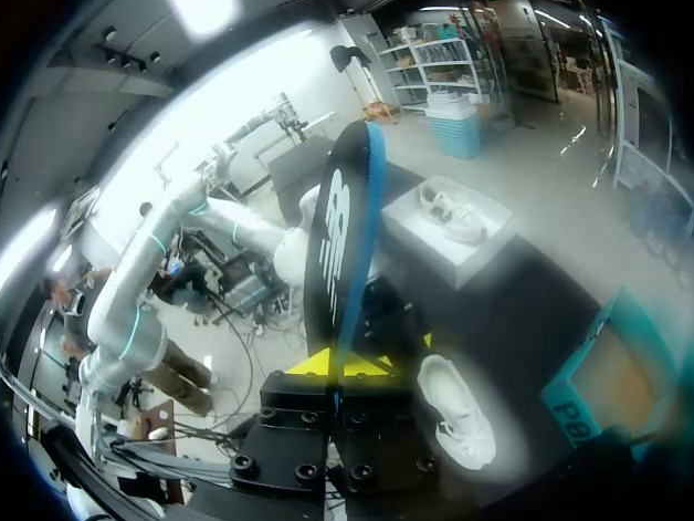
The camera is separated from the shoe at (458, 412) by 13.5 inches.
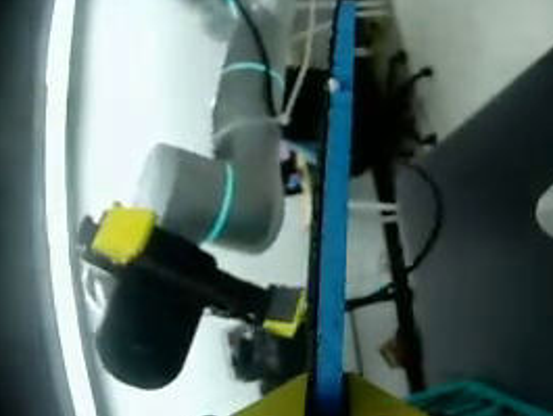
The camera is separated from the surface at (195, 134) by 130.0 inches.
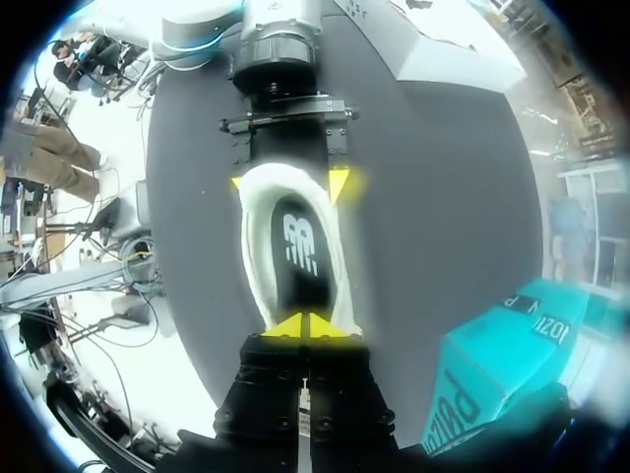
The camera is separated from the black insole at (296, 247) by 7.7 inches.
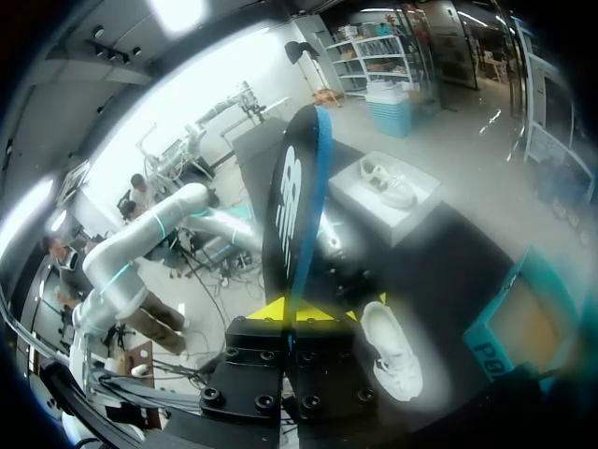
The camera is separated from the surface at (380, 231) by 23.9 inches.
